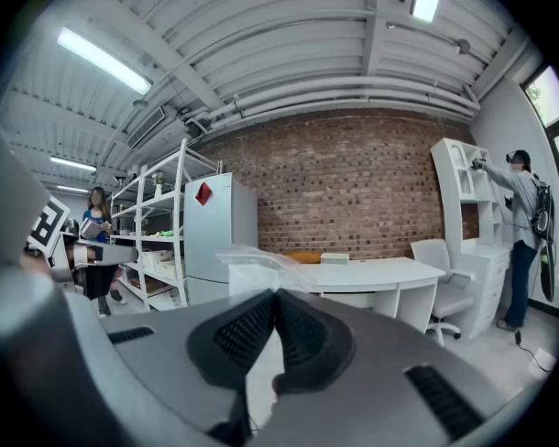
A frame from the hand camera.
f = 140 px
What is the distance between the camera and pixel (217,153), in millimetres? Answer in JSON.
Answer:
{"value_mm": 1834}
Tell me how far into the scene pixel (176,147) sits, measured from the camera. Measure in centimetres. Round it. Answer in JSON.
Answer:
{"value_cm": 195}
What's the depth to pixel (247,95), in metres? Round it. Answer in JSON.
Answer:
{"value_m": 1.41}
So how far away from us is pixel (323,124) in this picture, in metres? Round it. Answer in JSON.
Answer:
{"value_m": 1.46}
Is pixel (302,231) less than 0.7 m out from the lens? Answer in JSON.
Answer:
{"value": false}
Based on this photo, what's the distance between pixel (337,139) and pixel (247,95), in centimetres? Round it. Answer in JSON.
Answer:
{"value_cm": 130}
